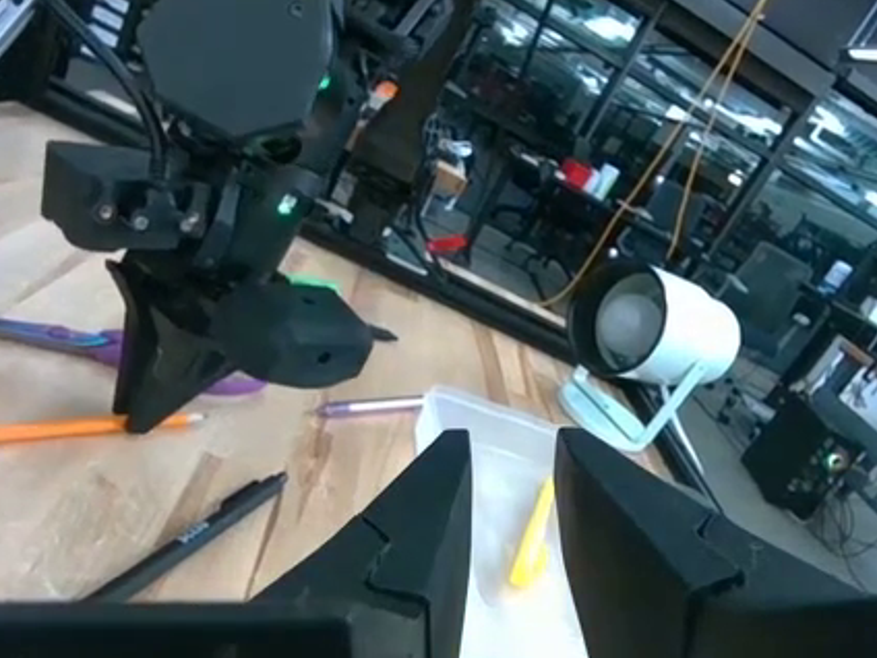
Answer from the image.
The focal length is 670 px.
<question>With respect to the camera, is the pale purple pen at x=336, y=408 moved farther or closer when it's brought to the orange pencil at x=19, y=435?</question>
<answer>closer</answer>
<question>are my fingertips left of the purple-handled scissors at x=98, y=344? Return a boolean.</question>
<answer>false</answer>
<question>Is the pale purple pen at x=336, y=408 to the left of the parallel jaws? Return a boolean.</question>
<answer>true</answer>
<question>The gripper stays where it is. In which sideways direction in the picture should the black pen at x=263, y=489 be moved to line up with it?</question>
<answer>right</answer>
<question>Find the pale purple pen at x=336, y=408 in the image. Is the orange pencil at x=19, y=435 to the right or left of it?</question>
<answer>left</answer>
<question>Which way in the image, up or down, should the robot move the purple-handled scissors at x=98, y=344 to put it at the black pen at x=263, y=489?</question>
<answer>down</answer>
